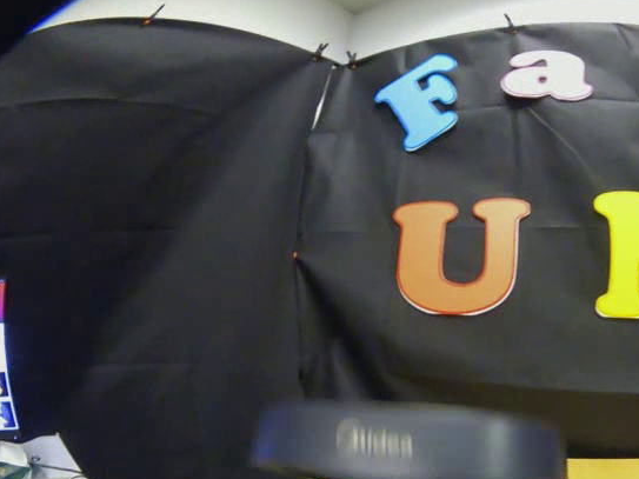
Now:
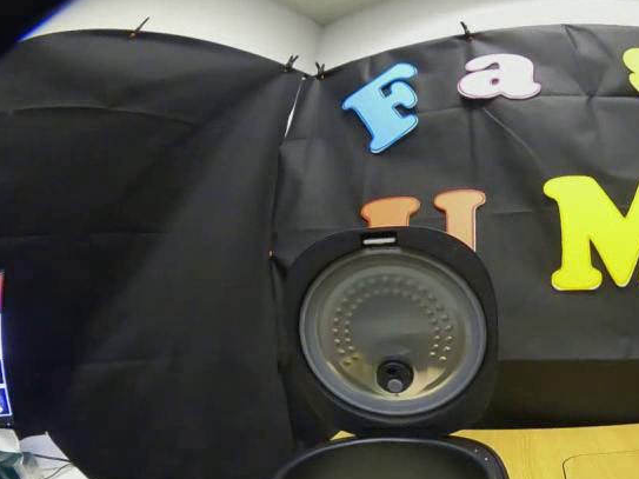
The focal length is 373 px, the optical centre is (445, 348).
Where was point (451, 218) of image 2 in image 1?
[491, 229]
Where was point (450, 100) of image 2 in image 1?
[492, 97]
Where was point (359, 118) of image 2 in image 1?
[393, 112]
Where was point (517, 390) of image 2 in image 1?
[553, 421]
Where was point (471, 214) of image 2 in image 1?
[513, 226]
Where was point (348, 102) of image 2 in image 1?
[382, 95]
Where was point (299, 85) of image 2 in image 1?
[328, 74]
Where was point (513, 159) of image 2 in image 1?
[561, 167]
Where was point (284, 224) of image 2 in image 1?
[310, 224]
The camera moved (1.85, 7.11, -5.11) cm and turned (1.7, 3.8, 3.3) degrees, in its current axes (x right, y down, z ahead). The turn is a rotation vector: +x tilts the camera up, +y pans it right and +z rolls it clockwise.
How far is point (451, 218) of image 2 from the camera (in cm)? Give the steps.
Match in image 1: (491, 229)
Lens distortion: too large to triangulate
Depth by eye ≈ 78.8 cm
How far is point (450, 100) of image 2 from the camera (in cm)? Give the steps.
Match in image 1: (492, 97)
Lens distortion: too large to triangulate
Depth by eye ≈ 75.8 cm
